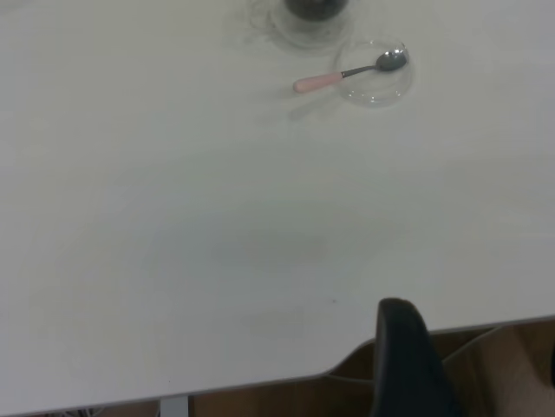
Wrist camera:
Locate a pink spoon with one point. (321, 82)
